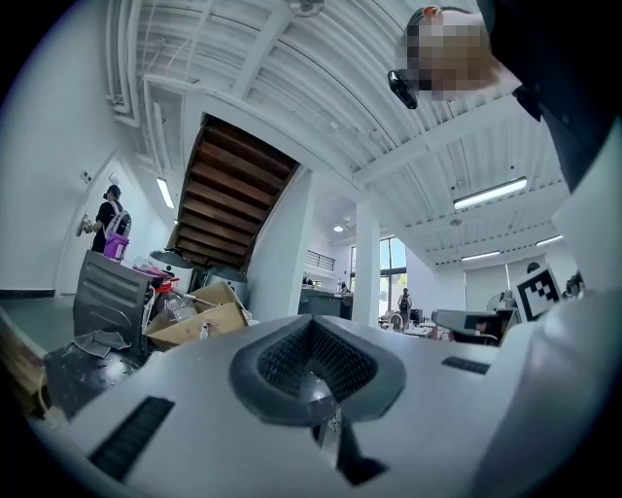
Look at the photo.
Which is further off, point [419, 249] or the brown cardboard box at [191, 325]? Answer in a sentence.
Comparing how far point [419, 249] and the brown cardboard box at [191, 325] are from the camera, the farther is point [419, 249].
From the camera, how far is point [277, 252]? Tell me briefly.
The scene depth at point [277, 252] is 1.70 meters.
Camera distance of point [377, 275]? Tell me briefly.
Along the camera's viewing axis, point [377, 275] is 1.63 meters out.
Please estimate how far the brown cardboard box at [191, 325] lies from point [277, 252]. Answer in a sentence.
The direct distance between the brown cardboard box at [191, 325] and point [277, 252] works out to 1.19 meters.
